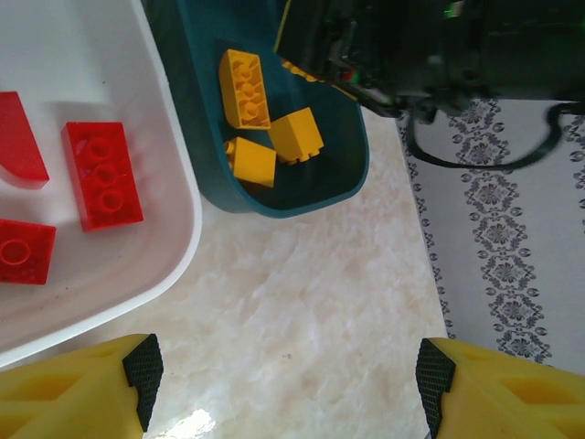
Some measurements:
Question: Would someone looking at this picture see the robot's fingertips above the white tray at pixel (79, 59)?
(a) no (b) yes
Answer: (a)

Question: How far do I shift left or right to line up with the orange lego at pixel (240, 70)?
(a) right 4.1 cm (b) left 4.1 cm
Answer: (b)

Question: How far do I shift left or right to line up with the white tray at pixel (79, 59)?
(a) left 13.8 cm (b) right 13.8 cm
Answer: (a)

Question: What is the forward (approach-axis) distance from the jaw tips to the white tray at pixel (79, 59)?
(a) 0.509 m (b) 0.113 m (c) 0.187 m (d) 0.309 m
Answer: (c)

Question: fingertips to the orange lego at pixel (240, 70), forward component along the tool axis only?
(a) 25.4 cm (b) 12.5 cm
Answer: (a)

